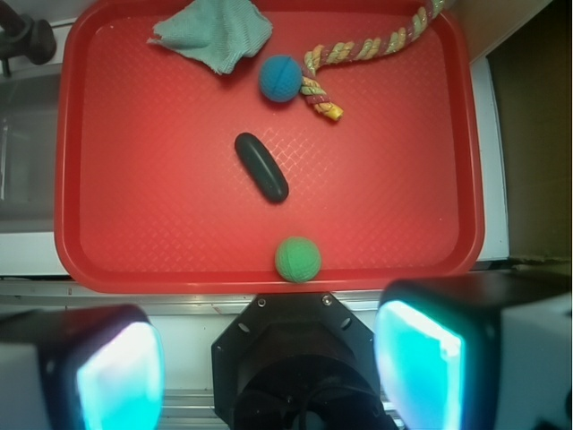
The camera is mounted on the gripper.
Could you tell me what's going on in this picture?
A camera looks down past a gripper's glowing fingers at a red tray with a few small items scattered on it, including balls, a piece of rope and a cloth.
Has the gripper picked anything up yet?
No, the gripper is not holding anything.
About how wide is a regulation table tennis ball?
About 40 millimetres
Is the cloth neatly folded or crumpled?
The cloth is crumpled.
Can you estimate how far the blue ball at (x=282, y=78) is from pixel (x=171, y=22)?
about 12.3cm
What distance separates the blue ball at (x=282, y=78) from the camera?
about 25.5cm
